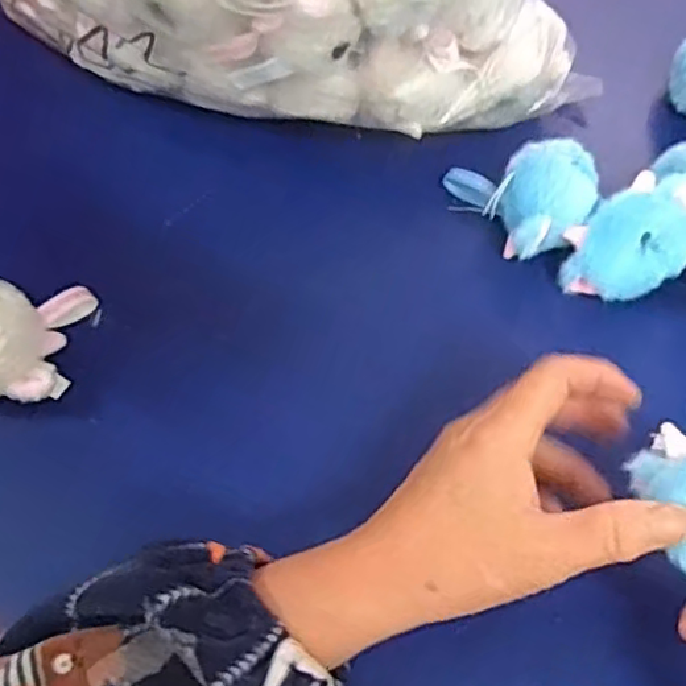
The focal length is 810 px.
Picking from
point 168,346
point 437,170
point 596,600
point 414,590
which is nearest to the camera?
point 414,590

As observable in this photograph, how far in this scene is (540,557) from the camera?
0.917 ft

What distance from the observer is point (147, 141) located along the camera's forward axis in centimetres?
48.0

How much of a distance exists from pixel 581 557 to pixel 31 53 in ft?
1.433

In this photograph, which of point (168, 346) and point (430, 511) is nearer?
point (430, 511)

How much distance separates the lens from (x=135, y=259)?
43.5cm

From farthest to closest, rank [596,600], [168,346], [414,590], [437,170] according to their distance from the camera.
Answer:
[437,170], [168,346], [596,600], [414,590]

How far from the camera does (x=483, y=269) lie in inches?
17.11

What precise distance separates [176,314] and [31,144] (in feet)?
0.466

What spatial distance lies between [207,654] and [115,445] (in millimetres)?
159

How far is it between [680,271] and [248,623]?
281mm

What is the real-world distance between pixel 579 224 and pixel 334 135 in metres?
0.157

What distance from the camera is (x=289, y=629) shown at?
0.273 m

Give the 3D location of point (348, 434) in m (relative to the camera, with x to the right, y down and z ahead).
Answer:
(0.003, 0.047, 0.408)

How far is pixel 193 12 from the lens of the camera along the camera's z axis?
0.359 meters

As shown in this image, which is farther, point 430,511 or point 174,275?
point 174,275

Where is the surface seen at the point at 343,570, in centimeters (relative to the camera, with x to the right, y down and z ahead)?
(0.0, 8.1, 28.3)

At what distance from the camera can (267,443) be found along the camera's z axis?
15.94 inches

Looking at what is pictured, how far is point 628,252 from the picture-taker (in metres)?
0.403

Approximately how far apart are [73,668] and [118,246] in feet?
0.760

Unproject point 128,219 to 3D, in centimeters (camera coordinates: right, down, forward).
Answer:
(-11.7, -6.7, 44.7)

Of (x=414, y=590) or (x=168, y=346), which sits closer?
(x=414, y=590)

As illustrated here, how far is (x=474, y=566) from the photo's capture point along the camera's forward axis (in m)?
0.279
